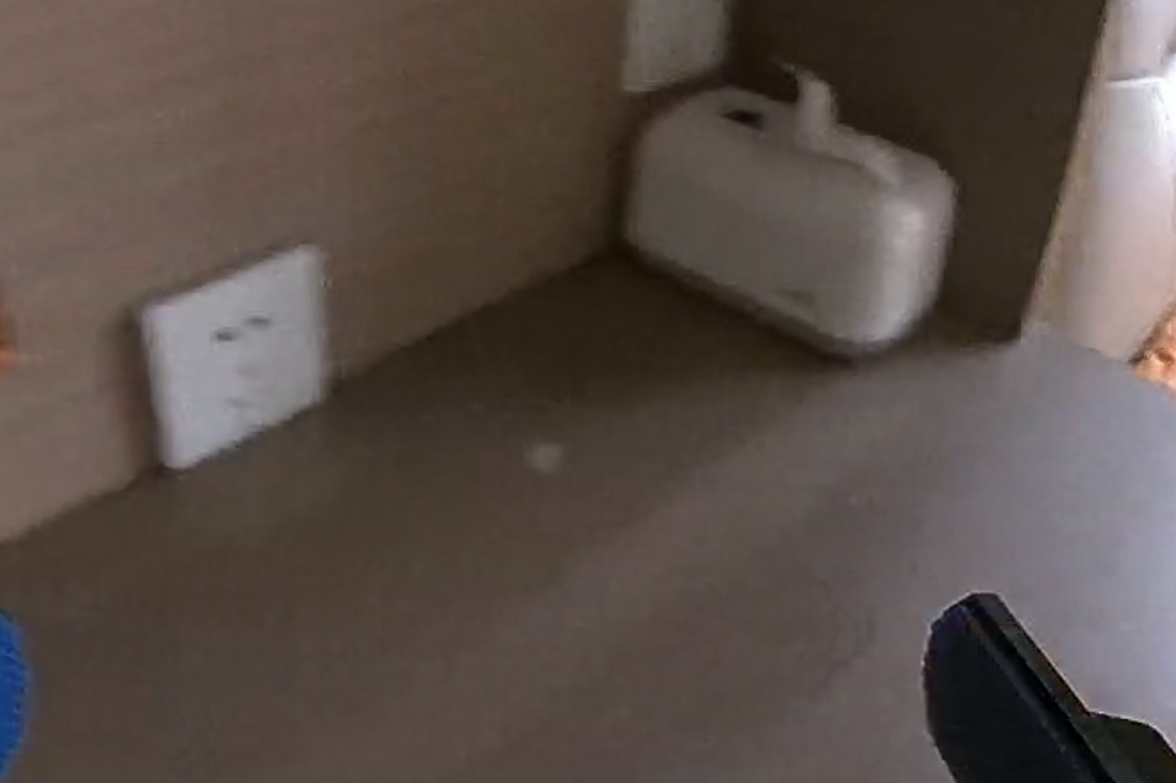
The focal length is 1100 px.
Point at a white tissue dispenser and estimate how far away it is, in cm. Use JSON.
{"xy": [786, 211], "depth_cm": 55.1}
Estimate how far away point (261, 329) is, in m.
0.481
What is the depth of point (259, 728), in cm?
36.6
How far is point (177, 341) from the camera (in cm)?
45.0
